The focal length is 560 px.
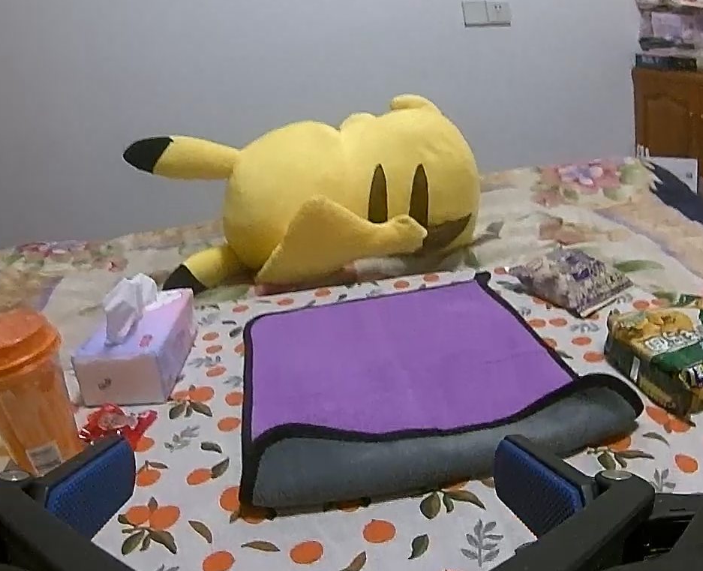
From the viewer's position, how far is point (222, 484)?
38.8 cm

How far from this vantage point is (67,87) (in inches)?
63.83

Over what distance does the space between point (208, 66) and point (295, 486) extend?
5.350 ft

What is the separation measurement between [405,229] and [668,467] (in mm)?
487

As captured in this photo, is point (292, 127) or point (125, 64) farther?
point (125, 64)

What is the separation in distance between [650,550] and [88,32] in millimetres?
1959

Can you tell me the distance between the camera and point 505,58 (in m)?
1.78

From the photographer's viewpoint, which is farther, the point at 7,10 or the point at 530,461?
the point at 7,10

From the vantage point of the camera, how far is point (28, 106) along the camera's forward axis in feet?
5.32

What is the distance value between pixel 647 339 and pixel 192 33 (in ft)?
5.43

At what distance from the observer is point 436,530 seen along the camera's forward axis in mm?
329

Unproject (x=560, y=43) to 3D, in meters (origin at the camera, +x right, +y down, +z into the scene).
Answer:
(0.756, -0.871, 1.780)

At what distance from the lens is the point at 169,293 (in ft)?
1.98

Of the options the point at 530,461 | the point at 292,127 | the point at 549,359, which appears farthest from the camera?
the point at 292,127

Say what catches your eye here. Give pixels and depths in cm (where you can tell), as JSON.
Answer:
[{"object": "purple towel", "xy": [396, 370], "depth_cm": 51.7}, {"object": "yellow plush toy", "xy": [351, 201], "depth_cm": 77.8}, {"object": "tissue box", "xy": [137, 355], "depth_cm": 48.1}, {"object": "orange-print cloth", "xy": [313, 550], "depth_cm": 32.1}, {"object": "red wrapper", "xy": [115, 422]}, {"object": "purple snack bag", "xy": [572, 280], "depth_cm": 61.2}]

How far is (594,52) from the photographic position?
1.80m

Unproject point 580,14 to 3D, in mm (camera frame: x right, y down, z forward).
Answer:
(842, -990, 1745)

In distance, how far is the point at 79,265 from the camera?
0.94 metres
